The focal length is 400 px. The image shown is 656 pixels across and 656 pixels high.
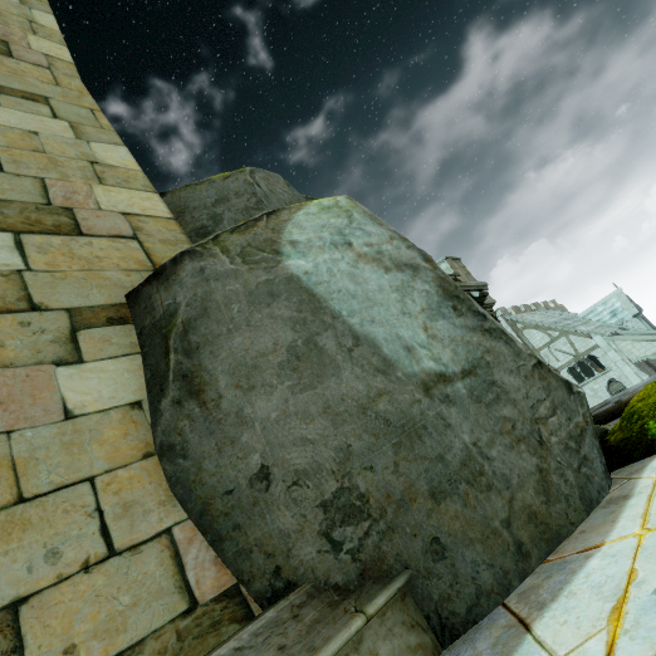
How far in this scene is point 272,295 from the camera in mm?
2337

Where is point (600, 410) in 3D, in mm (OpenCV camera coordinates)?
(2945, 880, 4427)

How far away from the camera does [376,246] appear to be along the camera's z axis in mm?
2593

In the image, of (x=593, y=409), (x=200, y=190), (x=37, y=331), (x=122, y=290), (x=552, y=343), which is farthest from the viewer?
(x=552, y=343)

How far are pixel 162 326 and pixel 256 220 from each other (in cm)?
98

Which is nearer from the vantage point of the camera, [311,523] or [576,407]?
[311,523]

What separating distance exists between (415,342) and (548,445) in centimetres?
97

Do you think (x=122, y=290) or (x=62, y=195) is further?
(x=62, y=195)

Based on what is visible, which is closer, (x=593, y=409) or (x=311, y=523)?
(x=311, y=523)

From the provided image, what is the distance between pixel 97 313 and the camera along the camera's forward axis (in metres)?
2.32

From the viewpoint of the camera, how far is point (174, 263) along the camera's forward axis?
243 cm

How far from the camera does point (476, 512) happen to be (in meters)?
2.04

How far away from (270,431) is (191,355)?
1.93ft

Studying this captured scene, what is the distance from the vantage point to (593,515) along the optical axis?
7.28ft

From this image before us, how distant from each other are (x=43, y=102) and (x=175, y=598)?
13.3 ft

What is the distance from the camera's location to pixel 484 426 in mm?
2256

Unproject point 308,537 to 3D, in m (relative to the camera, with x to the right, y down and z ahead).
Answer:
(-0.09, 0.95, 1.89)

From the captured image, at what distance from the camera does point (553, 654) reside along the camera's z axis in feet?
4.43

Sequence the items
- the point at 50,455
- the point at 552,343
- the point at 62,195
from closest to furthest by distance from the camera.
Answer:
the point at 50,455, the point at 62,195, the point at 552,343

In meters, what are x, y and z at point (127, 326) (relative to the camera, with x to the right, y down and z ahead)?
(-1.18, -0.02, 2.37)

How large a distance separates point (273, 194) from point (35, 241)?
2564 millimetres

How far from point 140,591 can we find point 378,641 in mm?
952

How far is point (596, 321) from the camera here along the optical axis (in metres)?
43.5
